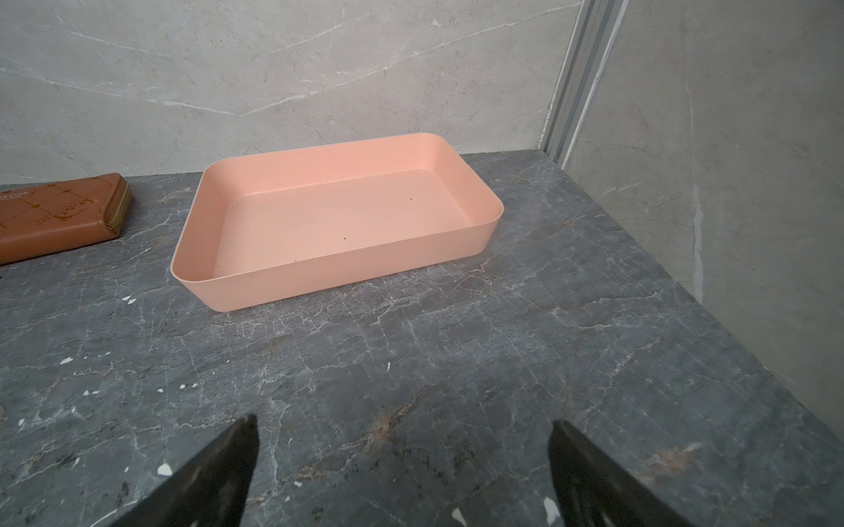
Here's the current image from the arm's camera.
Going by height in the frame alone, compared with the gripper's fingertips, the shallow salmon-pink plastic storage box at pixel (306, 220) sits higher.
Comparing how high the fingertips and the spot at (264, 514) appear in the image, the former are higher.
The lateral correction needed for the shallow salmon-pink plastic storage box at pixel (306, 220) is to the left.
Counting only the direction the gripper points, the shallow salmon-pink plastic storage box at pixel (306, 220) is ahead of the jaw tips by 25.3 centimeters.
